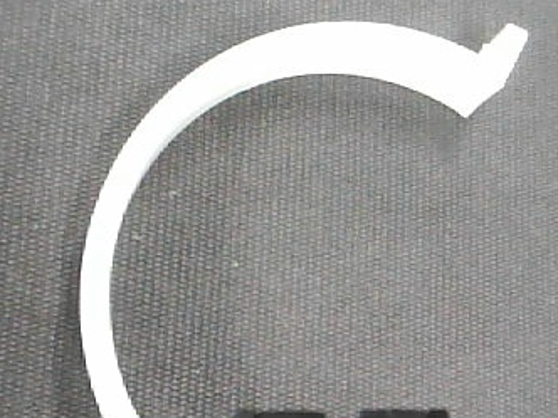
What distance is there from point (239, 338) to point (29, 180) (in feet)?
0.240

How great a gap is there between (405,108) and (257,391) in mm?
100

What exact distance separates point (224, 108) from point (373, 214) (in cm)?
5.6

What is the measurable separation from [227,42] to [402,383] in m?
0.116

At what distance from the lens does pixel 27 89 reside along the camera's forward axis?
239mm

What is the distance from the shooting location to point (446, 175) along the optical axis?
0.263 metres

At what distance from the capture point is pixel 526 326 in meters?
0.261

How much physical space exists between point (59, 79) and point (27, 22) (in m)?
0.018

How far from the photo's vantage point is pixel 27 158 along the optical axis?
0.237 m

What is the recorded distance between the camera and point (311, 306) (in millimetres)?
246

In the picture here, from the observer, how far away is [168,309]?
9.31 inches

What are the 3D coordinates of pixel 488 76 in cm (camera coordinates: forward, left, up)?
(25.6, -6.5, 4.1)

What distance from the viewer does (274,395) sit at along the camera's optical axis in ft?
0.783

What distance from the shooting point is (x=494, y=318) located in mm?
259

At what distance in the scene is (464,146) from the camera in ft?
0.873

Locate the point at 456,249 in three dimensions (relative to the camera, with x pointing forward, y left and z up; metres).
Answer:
(0.260, -0.056, -0.013)

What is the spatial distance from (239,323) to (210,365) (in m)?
0.014

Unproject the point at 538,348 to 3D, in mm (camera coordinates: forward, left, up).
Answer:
(260, -83, -44)
